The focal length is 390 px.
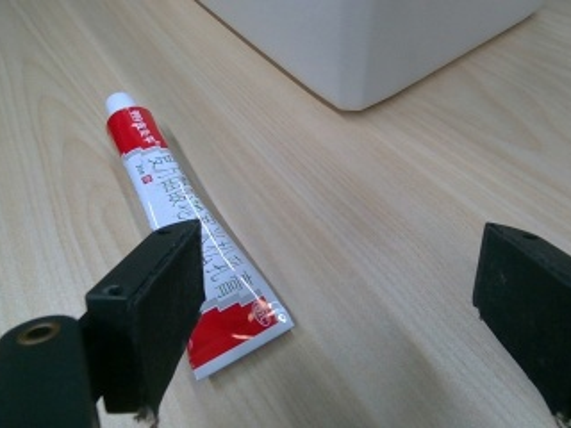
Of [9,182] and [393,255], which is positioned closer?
[393,255]

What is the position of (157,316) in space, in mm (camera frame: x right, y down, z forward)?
(-23, 18, 70)

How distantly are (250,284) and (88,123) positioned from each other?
0.130 meters

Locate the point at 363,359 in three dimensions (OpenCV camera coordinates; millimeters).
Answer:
(25, 47, 124)

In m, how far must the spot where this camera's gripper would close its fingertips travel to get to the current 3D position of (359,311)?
0.037

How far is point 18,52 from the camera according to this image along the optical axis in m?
0.239

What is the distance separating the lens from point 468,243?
0.475 feet

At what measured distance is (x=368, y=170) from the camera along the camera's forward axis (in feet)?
0.552

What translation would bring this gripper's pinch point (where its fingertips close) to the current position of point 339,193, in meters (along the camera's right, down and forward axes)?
(0.010, -0.015, 0.050)

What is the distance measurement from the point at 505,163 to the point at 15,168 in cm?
22.3

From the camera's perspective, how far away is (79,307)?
0.142 meters

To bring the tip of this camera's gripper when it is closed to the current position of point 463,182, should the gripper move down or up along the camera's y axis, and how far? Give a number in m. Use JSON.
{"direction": "up", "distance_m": 0.020}

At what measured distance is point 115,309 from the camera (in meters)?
0.062

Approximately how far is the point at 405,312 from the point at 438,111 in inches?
4.15

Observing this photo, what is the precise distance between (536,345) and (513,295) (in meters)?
0.011

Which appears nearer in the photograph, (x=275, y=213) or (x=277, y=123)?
(x=275, y=213)

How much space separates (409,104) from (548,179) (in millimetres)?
71

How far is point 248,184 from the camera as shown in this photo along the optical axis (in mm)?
169

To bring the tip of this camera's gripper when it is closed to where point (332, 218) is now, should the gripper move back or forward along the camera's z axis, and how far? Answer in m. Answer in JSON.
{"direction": "forward", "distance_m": 0.044}

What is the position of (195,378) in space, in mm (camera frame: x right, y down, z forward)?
(-29, 53, 125)

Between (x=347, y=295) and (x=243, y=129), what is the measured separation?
96 millimetres

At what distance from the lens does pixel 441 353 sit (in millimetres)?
123

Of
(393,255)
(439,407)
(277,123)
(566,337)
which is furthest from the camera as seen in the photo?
(277,123)

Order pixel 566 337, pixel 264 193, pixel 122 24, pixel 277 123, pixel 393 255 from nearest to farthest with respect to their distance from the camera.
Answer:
pixel 566 337 → pixel 393 255 → pixel 264 193 → pixel 277 123 → pixel 122 24

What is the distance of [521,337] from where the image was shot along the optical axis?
0.077 m

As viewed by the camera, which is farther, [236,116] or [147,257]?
[236,116]

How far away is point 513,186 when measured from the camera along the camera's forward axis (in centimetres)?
15.8
